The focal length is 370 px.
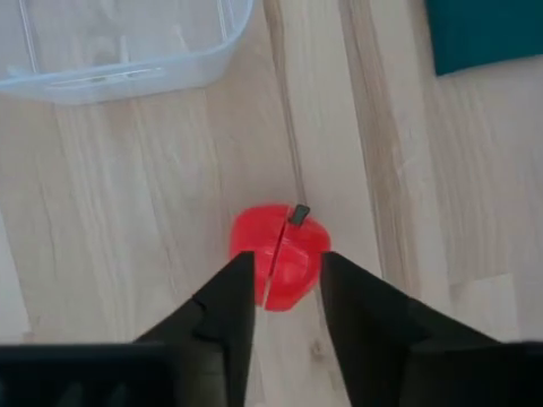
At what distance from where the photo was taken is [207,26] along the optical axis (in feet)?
0.726

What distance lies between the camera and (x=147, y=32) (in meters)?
0.218

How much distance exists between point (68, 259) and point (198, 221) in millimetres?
84

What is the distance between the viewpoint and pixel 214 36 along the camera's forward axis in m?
0.222

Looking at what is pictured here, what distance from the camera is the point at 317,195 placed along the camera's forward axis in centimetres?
23.5

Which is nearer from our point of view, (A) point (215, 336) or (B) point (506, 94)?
(A) point (215, 336)

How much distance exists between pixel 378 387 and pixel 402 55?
219mm

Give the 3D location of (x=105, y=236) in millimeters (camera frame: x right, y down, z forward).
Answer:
(-103, 21, 222)

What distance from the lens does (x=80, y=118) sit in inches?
8.52

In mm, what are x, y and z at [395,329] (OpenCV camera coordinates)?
(21, 22, 64)

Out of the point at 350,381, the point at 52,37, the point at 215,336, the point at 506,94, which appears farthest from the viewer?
the point at 506,94

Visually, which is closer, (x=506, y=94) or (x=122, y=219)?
(x=122, y=219)

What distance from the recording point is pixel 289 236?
18.7cm

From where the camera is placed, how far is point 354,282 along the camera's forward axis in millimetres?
84

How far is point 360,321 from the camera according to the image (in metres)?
0.077

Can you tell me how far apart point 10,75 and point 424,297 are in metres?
0.295

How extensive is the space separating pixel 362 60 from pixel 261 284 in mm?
153

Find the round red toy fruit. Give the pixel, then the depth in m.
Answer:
[281, 254], 0.183 m
